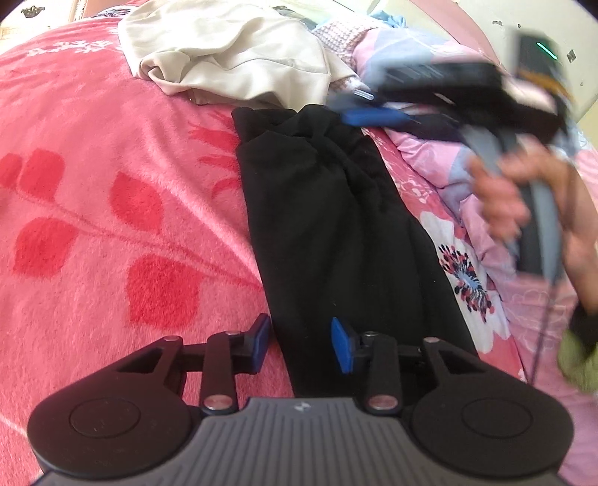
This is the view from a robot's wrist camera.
distance the pink floral quilt at (x=449, y=224) to the black garment at (x=336, y=232) (mm): 299
further back: the crumpled beige garment at (x=231, y=56) or the pink floral quilt at (x=449, y=224): pink floral quilt
range delta the point at (x=211, y=84) minus the black garment at (x=336, y=232) (mm): 65
the point at (x=198, y=441) range from camera (mm): 45
viewer distance to the red blanket at (x=93, y=187) (mm): 154
the point at (x=294, y=77) camera distance (mm): 339
